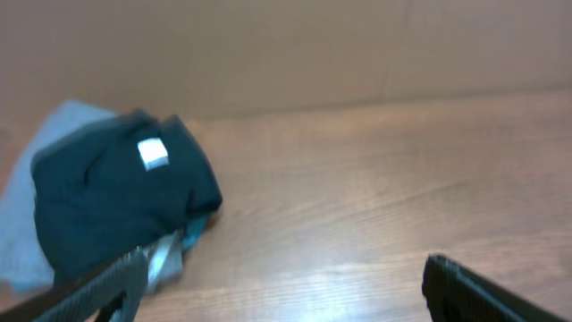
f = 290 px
(1) For the fingers to point straight at the grey garment @ (27, 271), how much horizontal and vertical travel is needed, in millimeters? Leave out the unit. Count right and down as positive.
Solution: (-304, 192)
(2) Measure how far the black garment @ (112, 205) is from the gripper's fingertips. Measure in millimeters. Leave out the unit.
Solution: 341
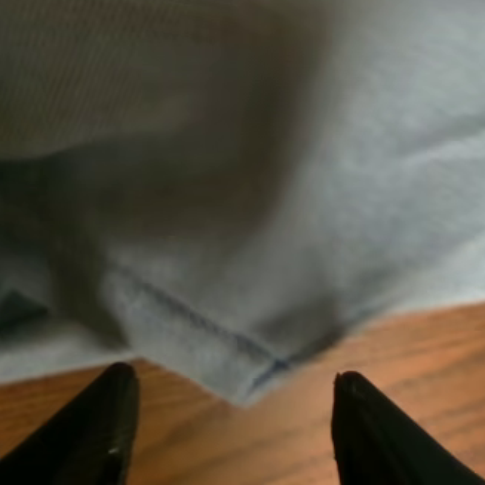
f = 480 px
(3) For the fingers to point straight at the grey garment @ (235, 152), how much horizontal and vertical travel is needed, in millimeters? Leave out the unit. Count right and down as positive.
Solution: (0, -42)
